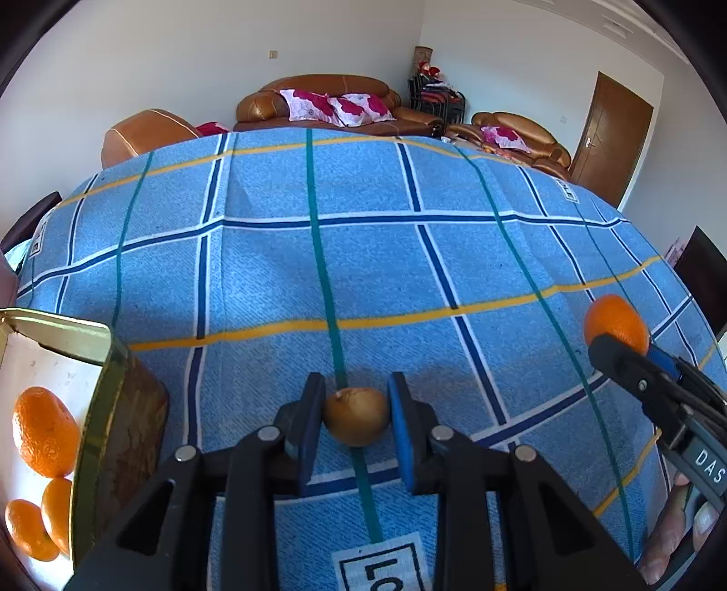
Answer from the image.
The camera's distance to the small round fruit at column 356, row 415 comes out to 9.8 centimetres.
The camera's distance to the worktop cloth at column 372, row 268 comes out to 17.5 centimetres.
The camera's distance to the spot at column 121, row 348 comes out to 8.0 centimetres.
